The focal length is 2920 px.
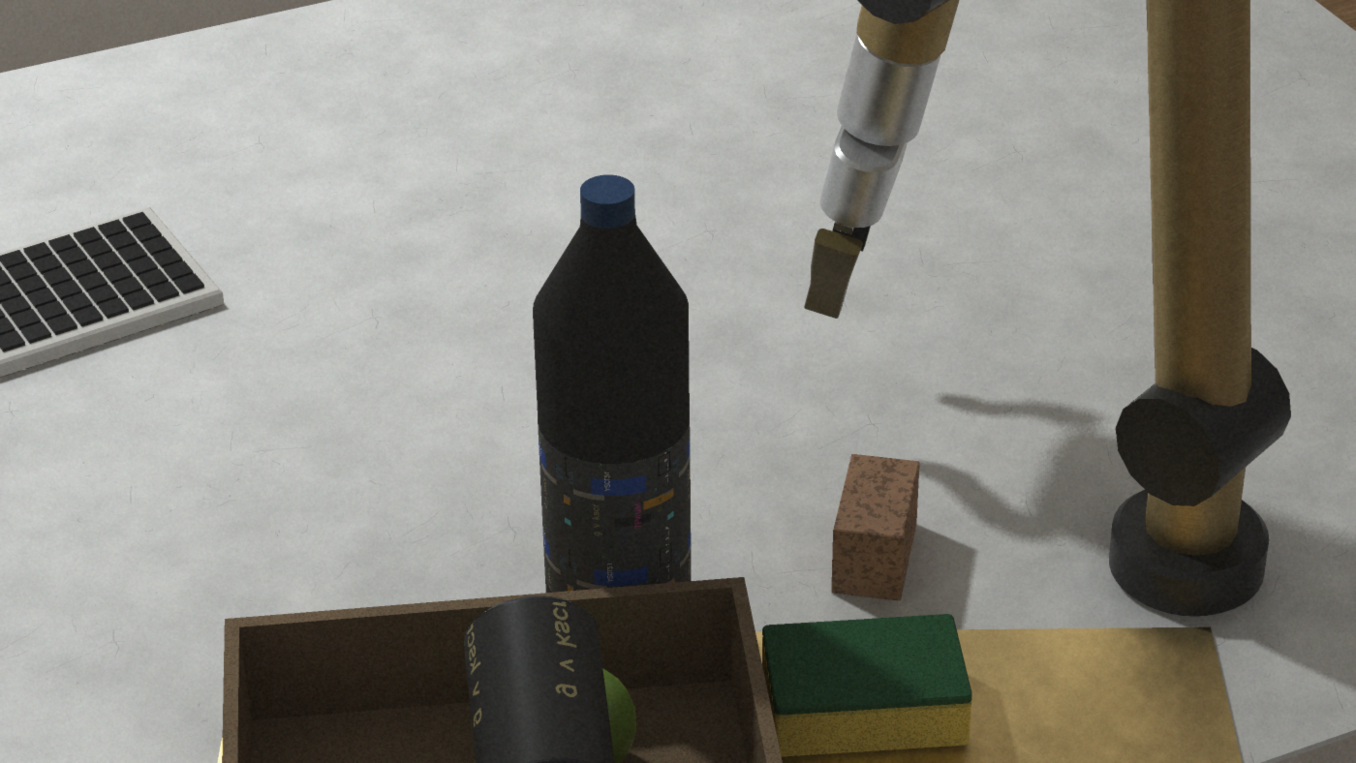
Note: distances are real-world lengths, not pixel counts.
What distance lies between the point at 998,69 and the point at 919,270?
29.7 cm

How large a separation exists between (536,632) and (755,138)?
2.488ft

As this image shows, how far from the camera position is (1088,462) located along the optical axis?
190.7 cm

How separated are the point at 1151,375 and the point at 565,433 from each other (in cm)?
51.0

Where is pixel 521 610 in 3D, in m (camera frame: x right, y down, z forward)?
(-0.084, 0.124, 1.574)

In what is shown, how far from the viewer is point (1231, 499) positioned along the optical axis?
1758 millimetres

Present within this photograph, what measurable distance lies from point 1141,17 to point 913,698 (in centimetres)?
90.0

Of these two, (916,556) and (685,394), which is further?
(916,556)

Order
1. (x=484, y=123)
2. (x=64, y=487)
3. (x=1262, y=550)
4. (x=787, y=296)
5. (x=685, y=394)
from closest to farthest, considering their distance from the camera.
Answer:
(x=685, y=394), (x=1262, y=550), (x=64, y=487), (x=787, y=296), (x=484, y=123)

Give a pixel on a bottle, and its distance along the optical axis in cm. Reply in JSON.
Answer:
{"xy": [612, 404], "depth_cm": 162.9}

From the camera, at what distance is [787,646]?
66.95 inches

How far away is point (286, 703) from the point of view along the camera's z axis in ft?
5.586

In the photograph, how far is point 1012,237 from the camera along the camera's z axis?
212.4 cm

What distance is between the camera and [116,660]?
1759 millimetres

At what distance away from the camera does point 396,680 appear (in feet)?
5.583

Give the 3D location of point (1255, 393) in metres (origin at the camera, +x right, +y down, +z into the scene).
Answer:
(0.342, 0.007, 1.729)

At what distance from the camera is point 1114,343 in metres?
2.015
